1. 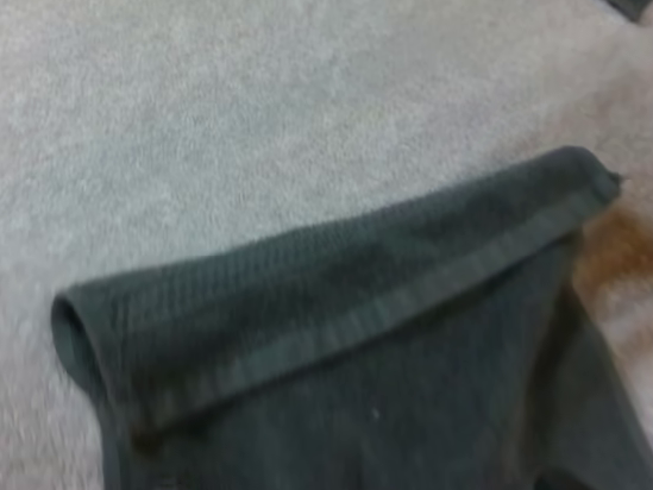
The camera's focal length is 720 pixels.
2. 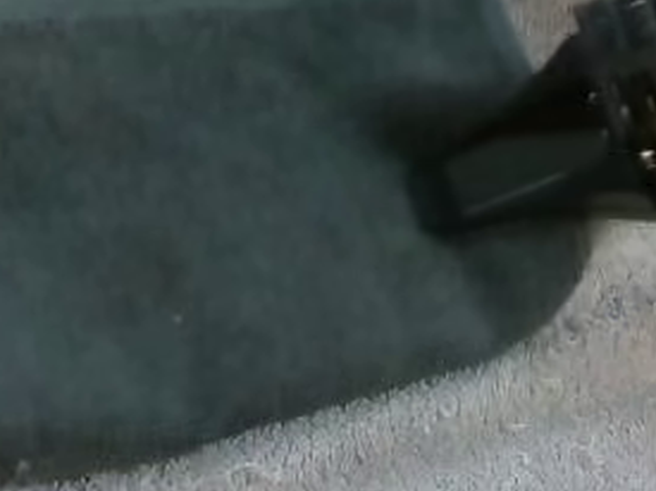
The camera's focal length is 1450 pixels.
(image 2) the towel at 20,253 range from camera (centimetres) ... 36.5
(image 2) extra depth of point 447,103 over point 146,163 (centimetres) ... 6.3
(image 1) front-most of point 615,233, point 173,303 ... point 173,303
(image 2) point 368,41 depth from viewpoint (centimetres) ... 45.0
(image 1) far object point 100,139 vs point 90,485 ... point 100,139
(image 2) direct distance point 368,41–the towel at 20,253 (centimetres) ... 14.0
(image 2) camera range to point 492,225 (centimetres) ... 42.6
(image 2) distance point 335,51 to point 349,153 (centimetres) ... 3.5
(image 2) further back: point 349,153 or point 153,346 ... point 349,153
